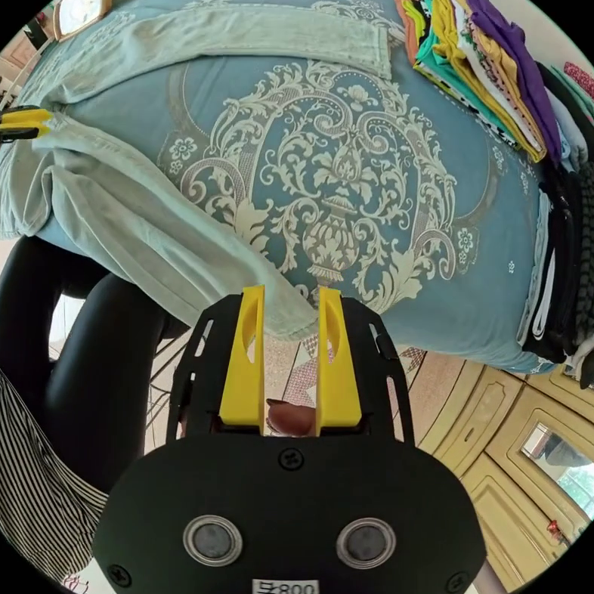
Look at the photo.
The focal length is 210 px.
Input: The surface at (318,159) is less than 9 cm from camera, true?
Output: No
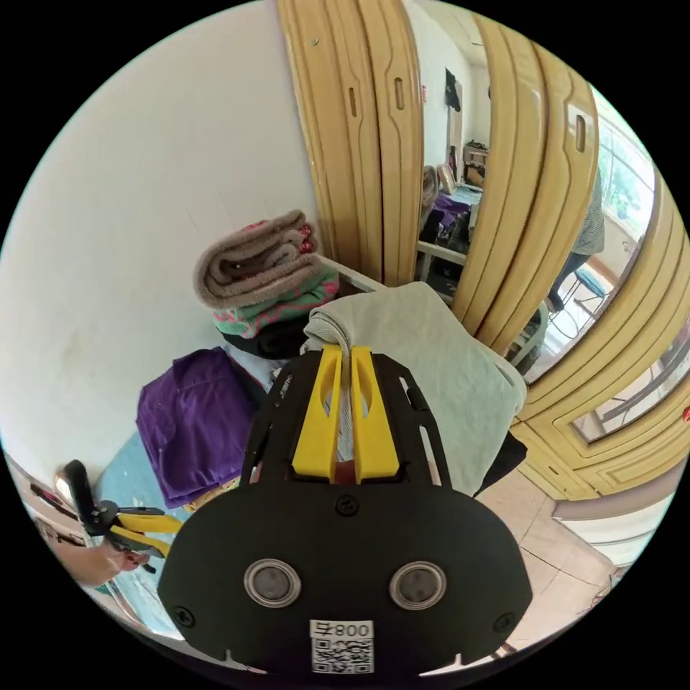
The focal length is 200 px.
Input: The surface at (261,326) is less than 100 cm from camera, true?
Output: Yes
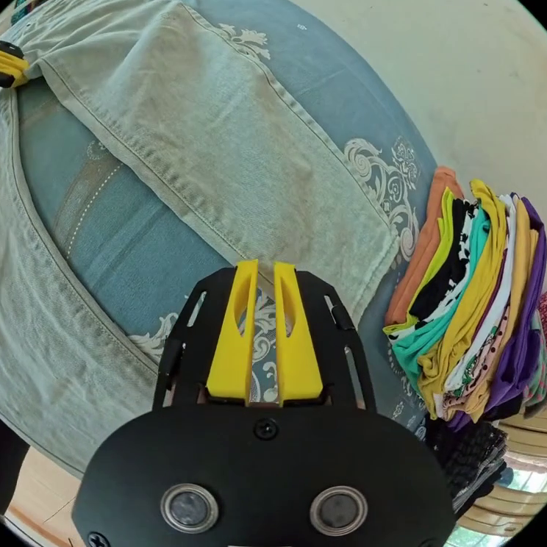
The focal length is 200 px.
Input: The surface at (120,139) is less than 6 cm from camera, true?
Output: No
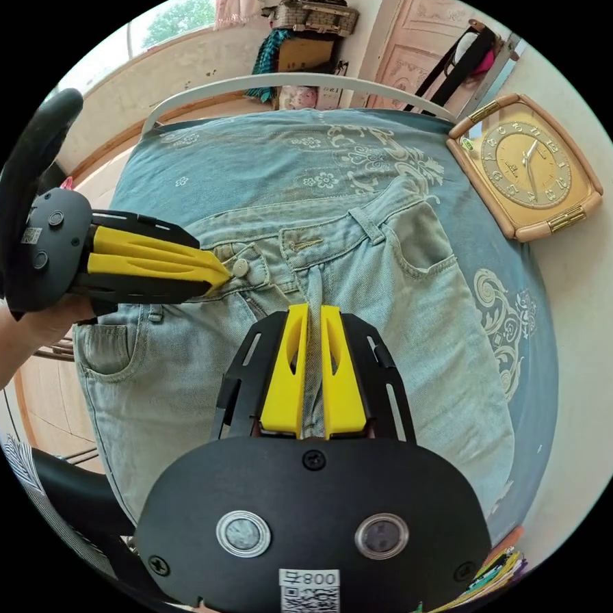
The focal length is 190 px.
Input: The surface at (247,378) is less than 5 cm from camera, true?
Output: No
